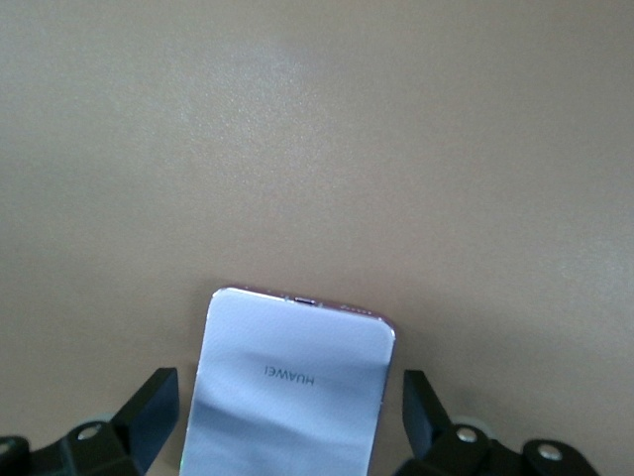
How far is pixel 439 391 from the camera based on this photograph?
0.540 feet

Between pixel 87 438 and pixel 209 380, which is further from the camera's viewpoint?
pixel 209 380

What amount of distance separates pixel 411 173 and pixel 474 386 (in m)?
0.095

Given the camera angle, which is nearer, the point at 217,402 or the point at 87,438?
the point at 87,438

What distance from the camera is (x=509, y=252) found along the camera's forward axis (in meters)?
0.163

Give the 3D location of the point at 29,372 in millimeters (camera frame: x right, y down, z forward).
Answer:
(-130, 59, 170)

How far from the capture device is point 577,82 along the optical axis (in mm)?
162

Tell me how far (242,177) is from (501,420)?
0.154m

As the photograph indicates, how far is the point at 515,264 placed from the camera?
0.535ft

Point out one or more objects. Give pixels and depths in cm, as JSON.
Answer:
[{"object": "pale-lilac phone", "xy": [286, 396], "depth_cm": 15.3}]

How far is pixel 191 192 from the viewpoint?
167 mm

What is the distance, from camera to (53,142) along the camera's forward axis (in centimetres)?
16.9

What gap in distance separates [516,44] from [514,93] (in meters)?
0.021

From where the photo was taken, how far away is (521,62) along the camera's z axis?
16.3cm

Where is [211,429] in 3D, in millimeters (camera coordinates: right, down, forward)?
(-44, 77, 155)

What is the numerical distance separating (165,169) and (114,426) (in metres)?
0.103

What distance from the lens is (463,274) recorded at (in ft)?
0.537
